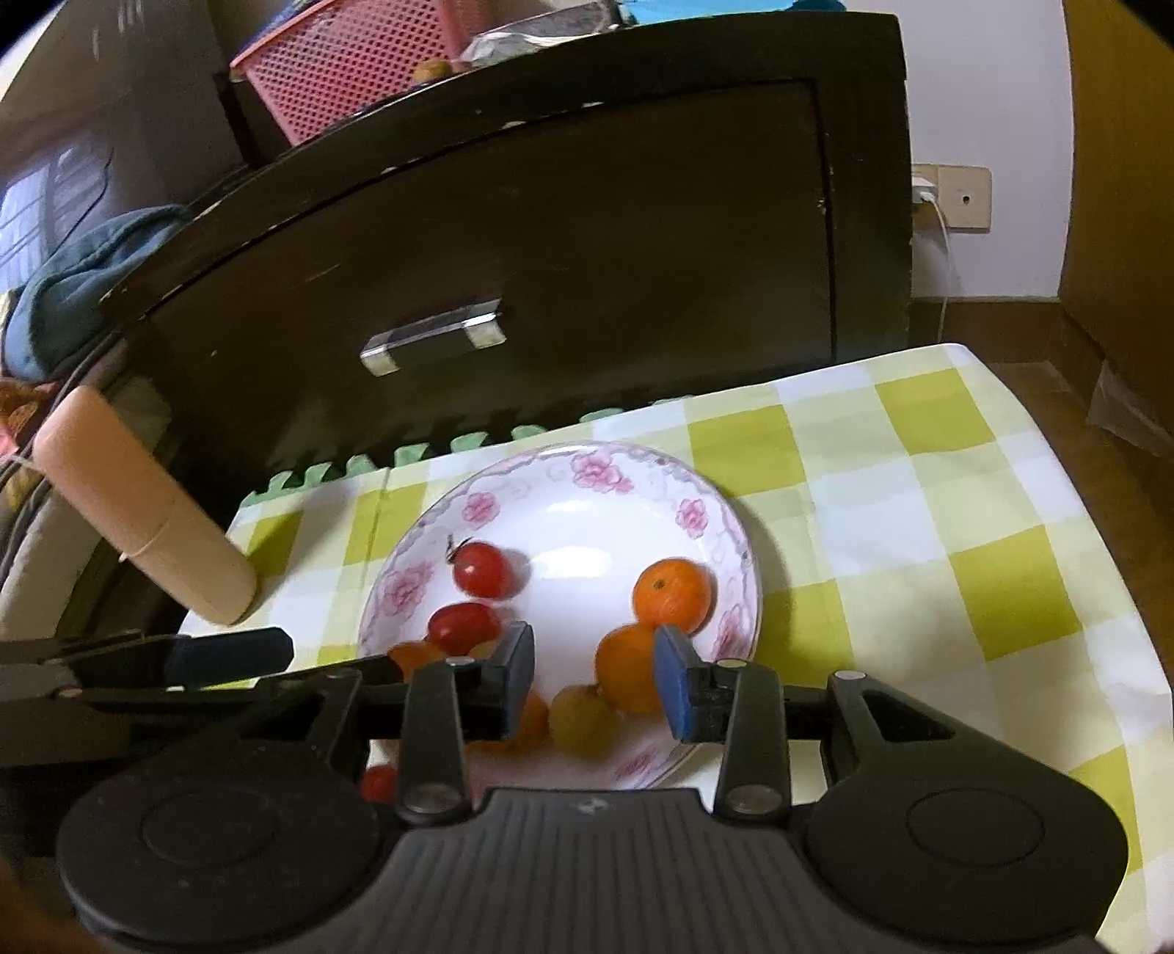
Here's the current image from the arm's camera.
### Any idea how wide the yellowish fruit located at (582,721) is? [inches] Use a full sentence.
The width of the yellowish fruit located at (582,721) is 1.1 in.

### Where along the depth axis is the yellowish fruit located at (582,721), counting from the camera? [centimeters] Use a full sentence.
The camera is separated from the yellowish fruit located at (582,721) by 19.1 cm.

